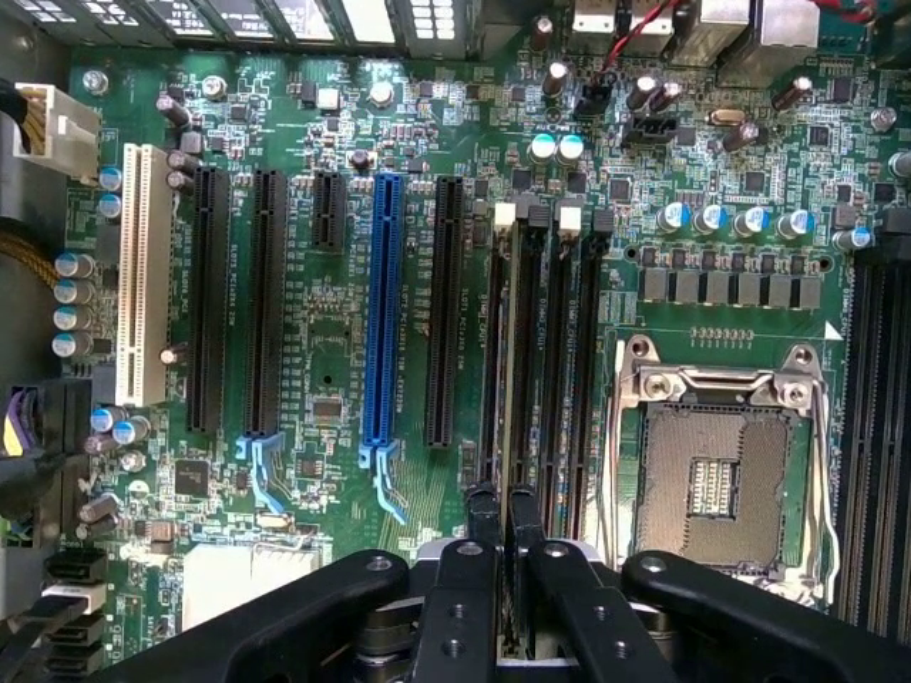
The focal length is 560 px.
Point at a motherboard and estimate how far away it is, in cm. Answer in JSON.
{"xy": [390, 283], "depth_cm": 18.8}
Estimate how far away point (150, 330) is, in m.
0.18
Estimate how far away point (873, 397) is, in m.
0.19
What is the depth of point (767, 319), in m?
0.19
